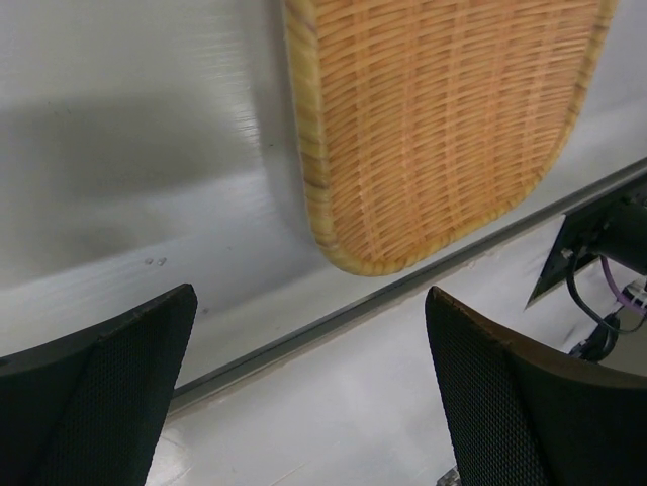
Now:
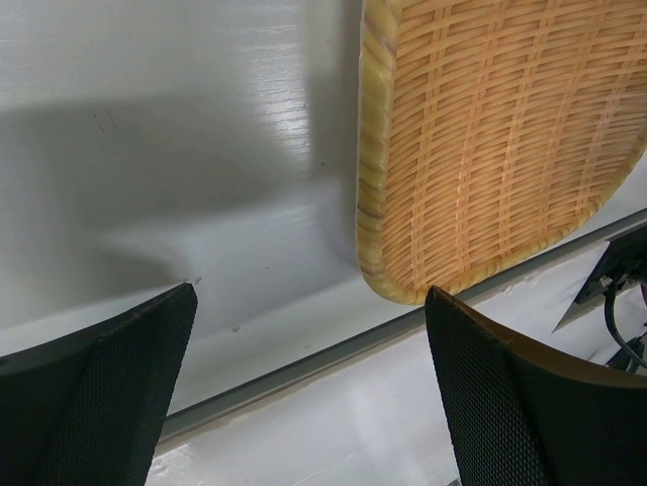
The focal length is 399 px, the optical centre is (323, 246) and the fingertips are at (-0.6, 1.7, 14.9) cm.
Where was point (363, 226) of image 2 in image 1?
[311, 197]
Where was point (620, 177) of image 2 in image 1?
[558, 148]
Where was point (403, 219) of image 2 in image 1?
[352, 192]
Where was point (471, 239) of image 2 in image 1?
[423, 212]
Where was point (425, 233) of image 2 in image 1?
[376, 207]
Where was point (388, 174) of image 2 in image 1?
[329, 147]
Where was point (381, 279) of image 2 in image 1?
[336, 250]
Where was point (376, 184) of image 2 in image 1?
[317, 156]
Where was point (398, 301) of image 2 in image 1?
[356, 272]
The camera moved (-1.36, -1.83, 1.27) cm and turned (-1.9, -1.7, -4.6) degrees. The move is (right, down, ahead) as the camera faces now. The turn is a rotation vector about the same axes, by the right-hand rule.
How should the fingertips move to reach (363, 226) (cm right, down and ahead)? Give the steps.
Same point in image 1: (311, 197)
Lens distortion: small
Without the rotation = (311, 197) rotated by (1.9, 1.7, 4.6) degrees = (327, 183)
Shift in y = 183 − 226 = -43 px
Pixels from centre = 183 − 246 = -63 px
Depth = (focal length × move down − pixels from centre × move ahead) / shift = (399 × (-1.83) − (-63) × 1.27) / (-43) = (-730.17 − (-80.01)) / (-43) = -650.16 / (-43) = 15.1 cm
Right of the camera = (x − centre x) × depth / focal length = (363 − 323) × 15.1 / 399 = 1.5 cm
Down from the camera = (y − centre y) × depth / focal length = (226 − 246) × 15.1 / 399 = -0.8 cm
From the fingertips = (right, down, depth) − fingertips = (1.5, -0.8, 15.1) − (-0.6, 1.7, 14.9) = (2.1, -2.5, 0.2) cm
Between the fingers? no
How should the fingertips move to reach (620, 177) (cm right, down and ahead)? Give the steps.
Same point in image 1: (558, 148)
Lens distortion: small
Without the rotation = (558, 148) rotated by (1.9, 1.7, 4.6) degrees = (584, 152)
Shift in x = 584 − 620 = -36 px
Pixels from centre = 584 − 323 = 261 px
Depth = (focal length × move right − pixels from centre × move ahead) / shift = (399 × (-1.36) − 261 × 1.27) / (-36) = (-542.64 − 331.47) / (-36) = -874.11 / (-36) = 24.3 cm
Right of the camera ≈ 18.4 cm
Down from the camera ≈ -4.3 cm
From the fingertips = (right, down, depth) − fingertips = (18.4, -4.3, 24.3) − (-0.6, 1.7, 14.9) = (19.0, -6.0, 9.4) cm
Between the fingers? no
